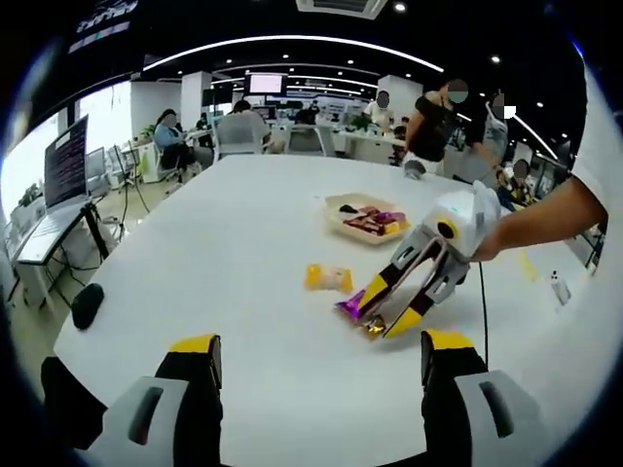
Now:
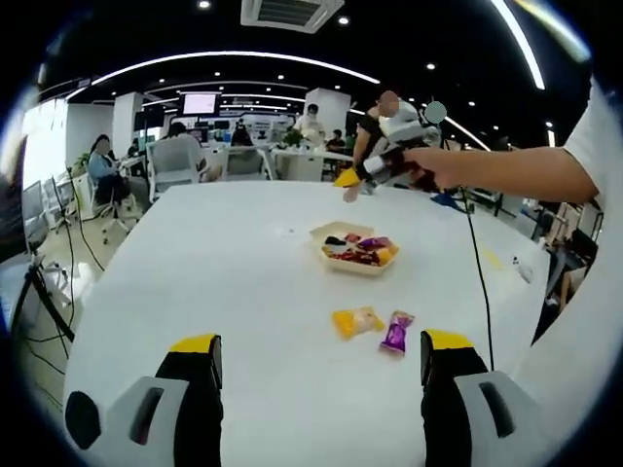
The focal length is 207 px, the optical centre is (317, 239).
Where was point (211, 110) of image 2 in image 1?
[278, 90]
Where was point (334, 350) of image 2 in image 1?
[291, 294]
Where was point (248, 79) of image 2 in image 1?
[318, 62]
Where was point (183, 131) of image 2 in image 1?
[248, 108]
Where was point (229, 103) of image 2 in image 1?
[301, 84]
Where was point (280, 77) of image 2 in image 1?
[350, 62]
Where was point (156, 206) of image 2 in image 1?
[209, 170]
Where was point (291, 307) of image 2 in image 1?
[277, 253]
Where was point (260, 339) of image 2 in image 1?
[239, 269]
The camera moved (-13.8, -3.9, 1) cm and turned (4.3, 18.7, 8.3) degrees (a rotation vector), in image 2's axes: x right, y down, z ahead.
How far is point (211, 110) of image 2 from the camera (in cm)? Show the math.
Same point in image 1: (278, 90)
Lens distortion: too large to triangulate
Estimated depth ≈ 205.8 cm
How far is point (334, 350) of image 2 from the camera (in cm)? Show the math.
Same point in image 1: (291, 294)
Lens distortion: too large to triangulate
Estimated depth ≈ 25.1 cm
